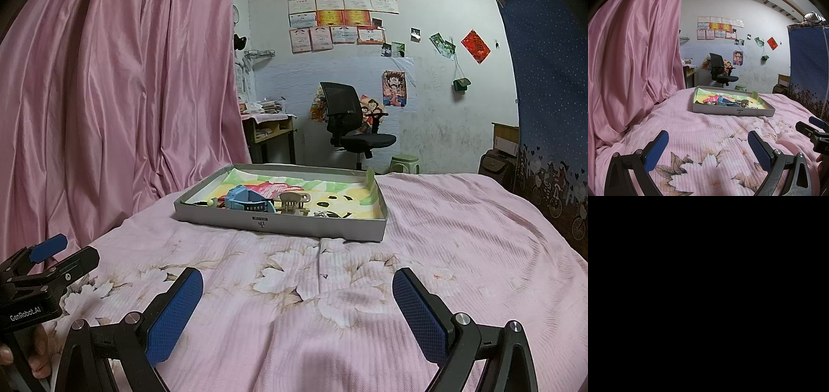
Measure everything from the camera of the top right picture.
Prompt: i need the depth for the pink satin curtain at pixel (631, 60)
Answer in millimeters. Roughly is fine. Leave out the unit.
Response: 294

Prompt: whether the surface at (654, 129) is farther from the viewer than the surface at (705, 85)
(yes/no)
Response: No

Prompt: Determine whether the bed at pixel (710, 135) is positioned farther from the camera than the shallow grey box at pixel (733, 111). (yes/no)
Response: No

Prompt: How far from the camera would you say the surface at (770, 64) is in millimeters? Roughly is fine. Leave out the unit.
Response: 2183

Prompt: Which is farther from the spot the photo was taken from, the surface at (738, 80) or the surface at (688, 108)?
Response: surface at (738, 80)

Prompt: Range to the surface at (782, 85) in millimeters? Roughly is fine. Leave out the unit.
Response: 1405

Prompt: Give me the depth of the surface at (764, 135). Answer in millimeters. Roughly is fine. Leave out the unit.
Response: 226

